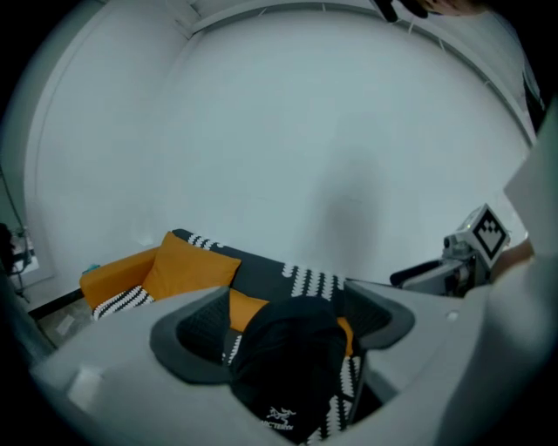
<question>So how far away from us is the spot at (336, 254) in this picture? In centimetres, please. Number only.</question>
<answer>58.9</answer>
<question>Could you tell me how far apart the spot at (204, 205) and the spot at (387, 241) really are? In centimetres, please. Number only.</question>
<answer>98.7</answer>
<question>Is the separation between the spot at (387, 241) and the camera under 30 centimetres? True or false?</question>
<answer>false</answer>
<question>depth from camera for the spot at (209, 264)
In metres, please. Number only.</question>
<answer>0.556</answer>
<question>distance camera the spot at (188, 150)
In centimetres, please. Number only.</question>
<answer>65.5</answer>
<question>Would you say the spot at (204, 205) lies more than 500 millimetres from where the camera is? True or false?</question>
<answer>true</answer>
